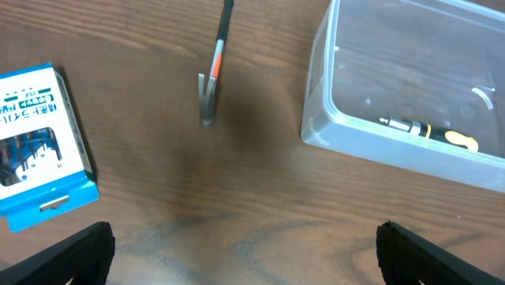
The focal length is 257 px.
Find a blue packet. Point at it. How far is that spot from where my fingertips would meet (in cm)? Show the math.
Where the fingertips would meet: pixel (251, 233), depth ≈ 9.5 cm
Blue packet: pixel (39, 142), depth ≈ 23.9 cm
Ahead = object depth - fingertip depth = 23.9 - 9.5 = 14.4 cm
Right of the fingertips ≈ -20.1 cm
Down from the fingertips ≈ -3.4 cm
Distance = √(ahead² + right² + down²) = √(14.4² + (-20.1)² + (-3.4)²) = 25.0 cm
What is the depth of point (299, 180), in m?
0.29
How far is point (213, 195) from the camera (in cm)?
26.7
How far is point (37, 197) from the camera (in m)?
0.22
